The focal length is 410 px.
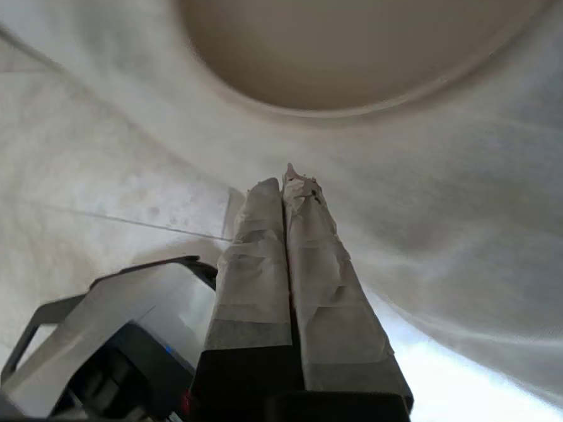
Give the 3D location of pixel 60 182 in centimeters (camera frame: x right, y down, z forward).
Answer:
(-56.1, -7.3, 99.0)

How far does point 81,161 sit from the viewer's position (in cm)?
96.8

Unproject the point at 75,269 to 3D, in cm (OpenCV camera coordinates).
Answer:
(-50.8, 14.4, 96.7)

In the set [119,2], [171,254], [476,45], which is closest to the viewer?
[476,45]

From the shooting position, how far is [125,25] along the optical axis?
0.24 m

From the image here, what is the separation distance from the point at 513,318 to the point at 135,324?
476 mm

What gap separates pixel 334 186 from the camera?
21.5 centimetres

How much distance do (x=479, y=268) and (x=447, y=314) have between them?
1.26 inches

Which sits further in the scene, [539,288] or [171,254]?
[171,254]

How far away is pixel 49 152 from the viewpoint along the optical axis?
3.297 ft

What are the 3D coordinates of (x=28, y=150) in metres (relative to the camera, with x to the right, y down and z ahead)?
(-0.678, -0.162, 1.032)

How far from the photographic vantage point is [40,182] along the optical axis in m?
1.02

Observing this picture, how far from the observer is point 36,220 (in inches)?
40.06

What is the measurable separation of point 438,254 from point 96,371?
0.55 metres

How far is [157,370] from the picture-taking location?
52.5 centimetres

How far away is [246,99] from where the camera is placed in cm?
20.7

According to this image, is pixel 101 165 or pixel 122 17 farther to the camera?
pixel 101 165

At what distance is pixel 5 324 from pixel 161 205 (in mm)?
606

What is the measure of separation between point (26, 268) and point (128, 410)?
0.68m

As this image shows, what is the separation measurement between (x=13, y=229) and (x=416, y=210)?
3.805 feet

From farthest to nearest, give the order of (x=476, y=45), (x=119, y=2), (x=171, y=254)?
1. (x=171, y=254)
2. (x=119, y=2)
3. (x=476, y=45)

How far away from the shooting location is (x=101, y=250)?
942 millimetres
